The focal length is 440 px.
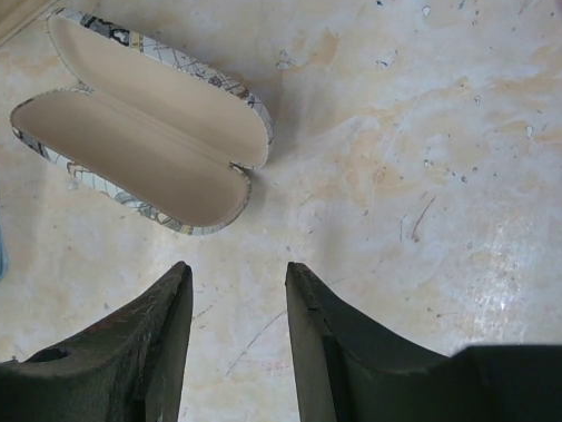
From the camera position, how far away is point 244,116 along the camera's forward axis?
0.227m

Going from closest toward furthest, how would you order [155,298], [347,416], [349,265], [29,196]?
[347,416] < [155,298] < [349,265] < [29,196]

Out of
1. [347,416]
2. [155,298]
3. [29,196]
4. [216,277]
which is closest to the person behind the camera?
[347,416]

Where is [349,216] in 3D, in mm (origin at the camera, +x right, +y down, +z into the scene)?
(40, 3, 256)

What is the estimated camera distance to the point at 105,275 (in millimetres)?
298

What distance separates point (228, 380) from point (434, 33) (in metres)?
0.239

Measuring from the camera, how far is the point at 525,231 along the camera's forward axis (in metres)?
0.234

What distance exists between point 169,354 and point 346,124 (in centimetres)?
18.8

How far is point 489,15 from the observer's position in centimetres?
23.5

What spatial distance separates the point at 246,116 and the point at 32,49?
198 mm

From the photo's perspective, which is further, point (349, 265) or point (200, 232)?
point (349, 265)

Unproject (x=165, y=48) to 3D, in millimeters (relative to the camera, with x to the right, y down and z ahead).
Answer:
(-62, -87, 228)

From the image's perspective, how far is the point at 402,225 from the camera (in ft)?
0.817

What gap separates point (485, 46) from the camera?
23.6cm

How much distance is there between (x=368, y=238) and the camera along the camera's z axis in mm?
254

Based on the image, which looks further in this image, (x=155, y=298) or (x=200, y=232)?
(x=200, y=232)

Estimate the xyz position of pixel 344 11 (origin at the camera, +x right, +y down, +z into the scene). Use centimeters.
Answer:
(3.6, -11.5, 25.3)

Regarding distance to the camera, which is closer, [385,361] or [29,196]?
[385,361]

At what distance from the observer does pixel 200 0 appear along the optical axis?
0.901ft

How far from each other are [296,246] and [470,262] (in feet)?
0.314

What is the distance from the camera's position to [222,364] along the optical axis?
0.914 ft

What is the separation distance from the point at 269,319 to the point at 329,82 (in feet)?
0.480

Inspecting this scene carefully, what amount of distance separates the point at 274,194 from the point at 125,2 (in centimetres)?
16.7
